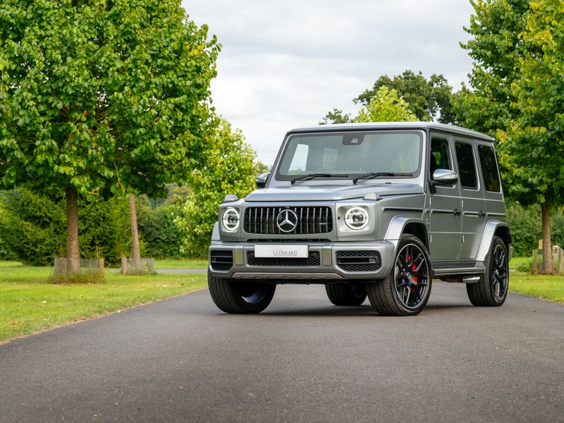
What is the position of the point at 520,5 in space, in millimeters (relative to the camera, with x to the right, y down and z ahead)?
(7281, -6270, 30100)

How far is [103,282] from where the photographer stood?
24395mm

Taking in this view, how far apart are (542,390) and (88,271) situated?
1932cm

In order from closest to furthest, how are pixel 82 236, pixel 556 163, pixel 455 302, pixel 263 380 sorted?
pixel 263 380, pixel 455 302, pixel 556 163, pixel 82 236

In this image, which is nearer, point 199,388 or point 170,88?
point 199,388

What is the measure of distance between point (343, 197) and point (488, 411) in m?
5.88

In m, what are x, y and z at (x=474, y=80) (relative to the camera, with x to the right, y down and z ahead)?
(5.88, -4.01, 30.08)

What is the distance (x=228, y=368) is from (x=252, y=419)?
6.25ft

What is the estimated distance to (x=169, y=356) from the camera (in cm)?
808

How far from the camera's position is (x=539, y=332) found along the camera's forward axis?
9.94 meters

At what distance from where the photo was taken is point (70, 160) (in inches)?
865

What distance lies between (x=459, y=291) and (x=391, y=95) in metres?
40.0

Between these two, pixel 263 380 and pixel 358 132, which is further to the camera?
pixel 358 132

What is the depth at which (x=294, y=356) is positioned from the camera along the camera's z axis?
26.2 ft

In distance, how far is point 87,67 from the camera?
2285cm

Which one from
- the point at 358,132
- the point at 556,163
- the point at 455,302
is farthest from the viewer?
the point at 556,163

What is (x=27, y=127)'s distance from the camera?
72.2 feet

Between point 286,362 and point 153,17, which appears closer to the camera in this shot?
point 286,362

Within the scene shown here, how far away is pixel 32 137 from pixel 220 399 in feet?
59.4

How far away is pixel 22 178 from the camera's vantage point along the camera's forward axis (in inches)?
914

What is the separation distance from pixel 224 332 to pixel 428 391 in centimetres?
401

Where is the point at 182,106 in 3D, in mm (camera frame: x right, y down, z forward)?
(-2364, -2481, 23441)

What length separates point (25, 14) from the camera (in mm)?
22641
